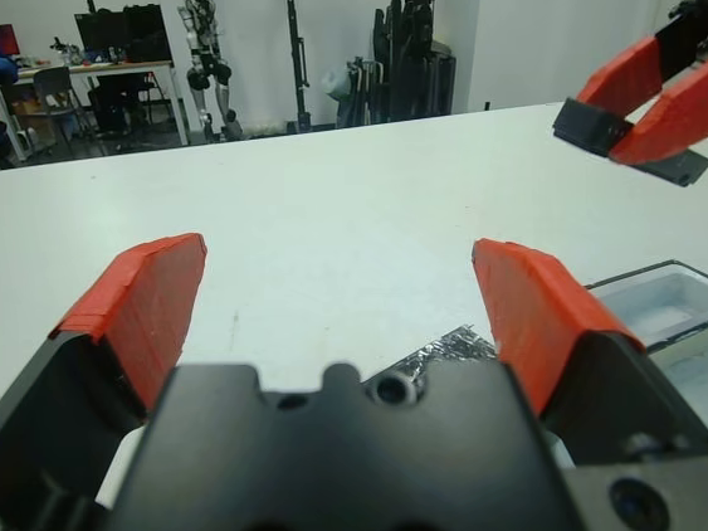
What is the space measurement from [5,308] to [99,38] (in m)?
1.624

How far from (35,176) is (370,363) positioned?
0.433m

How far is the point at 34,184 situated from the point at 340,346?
389 mm

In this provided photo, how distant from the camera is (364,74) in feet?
4.742

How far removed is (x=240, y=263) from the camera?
0.889 ft

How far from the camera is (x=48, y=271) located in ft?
0.833

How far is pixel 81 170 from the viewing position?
418mm

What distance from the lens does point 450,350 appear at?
177mm

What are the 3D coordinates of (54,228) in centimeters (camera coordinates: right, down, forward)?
(-24.8, -3.1, 30.5)

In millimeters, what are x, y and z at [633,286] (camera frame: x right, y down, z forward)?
(160, 12, 221)

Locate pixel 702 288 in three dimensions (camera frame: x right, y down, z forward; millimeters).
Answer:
(196, 13, 216)

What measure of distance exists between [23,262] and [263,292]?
18.1 centimetres

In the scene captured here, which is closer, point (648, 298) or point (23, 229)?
point (648, 298)

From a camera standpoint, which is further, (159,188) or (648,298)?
(159,188)

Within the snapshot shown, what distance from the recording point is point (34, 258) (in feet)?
0.874

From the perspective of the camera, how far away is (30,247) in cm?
27.9

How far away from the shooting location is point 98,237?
0.295 m

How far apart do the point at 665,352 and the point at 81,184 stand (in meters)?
0.495

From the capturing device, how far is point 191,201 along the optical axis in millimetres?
356

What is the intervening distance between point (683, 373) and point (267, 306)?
0.752 feet
